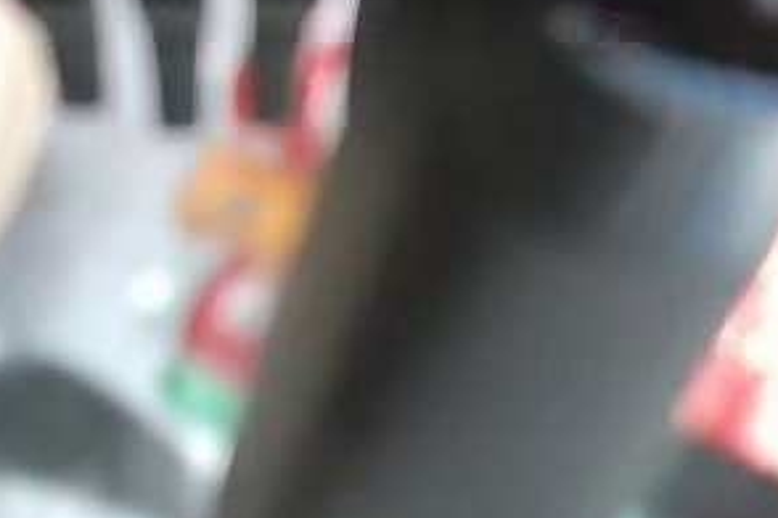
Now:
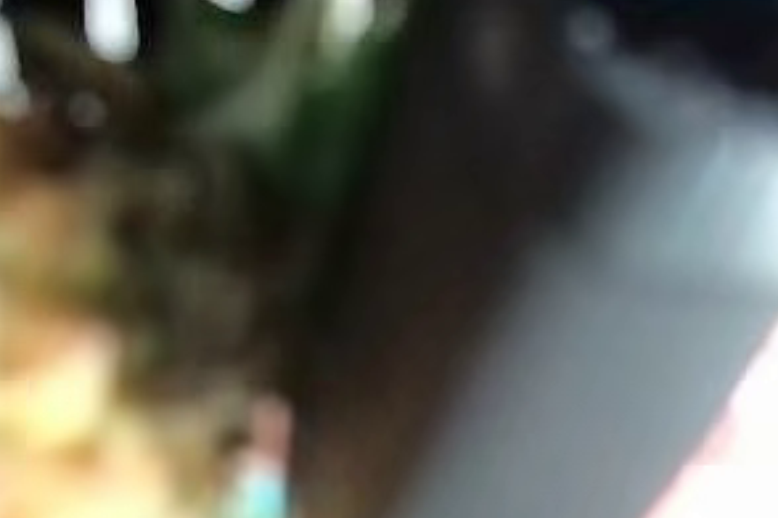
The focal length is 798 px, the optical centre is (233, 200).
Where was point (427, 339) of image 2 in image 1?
on the gripper
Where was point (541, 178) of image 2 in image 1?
on the gripper
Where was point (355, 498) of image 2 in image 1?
on the gripper
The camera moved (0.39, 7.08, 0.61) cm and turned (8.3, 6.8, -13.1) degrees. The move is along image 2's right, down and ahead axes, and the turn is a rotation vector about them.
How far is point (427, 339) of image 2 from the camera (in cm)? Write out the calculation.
In image 1: it moves with the camera, so can't triangulate
Estimated depth ≈ 6.2 cm
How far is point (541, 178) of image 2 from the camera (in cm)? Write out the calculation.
In image 1: it moves with the camera, so can't triangulate
Estimated depth ≈ 5.1 cm
